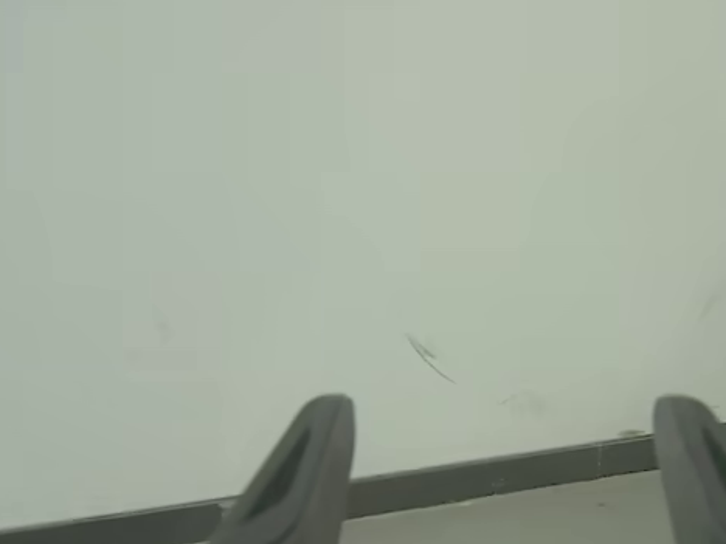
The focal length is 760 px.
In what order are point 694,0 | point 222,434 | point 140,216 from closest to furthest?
point 694,0 < point 140,216 < point 222,434

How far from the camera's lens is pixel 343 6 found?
1.610 ft

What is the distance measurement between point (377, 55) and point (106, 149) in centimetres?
18.9

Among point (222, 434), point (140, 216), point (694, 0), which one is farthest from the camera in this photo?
point (222, 434)

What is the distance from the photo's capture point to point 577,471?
2.245 ft

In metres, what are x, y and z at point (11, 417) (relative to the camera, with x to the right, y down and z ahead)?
(-0.272, 0.116, 0.652)

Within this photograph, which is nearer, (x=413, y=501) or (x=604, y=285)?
(x=604, y=285)

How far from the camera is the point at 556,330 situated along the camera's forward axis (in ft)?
2.025

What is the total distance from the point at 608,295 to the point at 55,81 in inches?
16.50

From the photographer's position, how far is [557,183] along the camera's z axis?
548 mm

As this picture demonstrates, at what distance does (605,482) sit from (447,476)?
149 millimetres

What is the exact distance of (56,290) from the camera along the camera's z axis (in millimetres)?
595

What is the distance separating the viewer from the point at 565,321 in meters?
0.612

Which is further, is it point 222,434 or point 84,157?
point 222,434

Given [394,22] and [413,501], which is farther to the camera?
[413,501]

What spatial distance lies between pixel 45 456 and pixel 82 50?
1.126 feet

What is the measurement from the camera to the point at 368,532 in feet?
2.210

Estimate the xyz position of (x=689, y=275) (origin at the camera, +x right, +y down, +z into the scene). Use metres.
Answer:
(0.267, 0.002, 0.587)

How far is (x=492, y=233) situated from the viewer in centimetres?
56.9

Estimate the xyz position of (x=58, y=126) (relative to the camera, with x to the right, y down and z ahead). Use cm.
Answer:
(-19.1, -9.2, 53.3)

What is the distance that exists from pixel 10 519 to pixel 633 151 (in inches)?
24.07

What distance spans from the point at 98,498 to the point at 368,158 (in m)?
0.392

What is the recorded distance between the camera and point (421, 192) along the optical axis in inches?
21.81
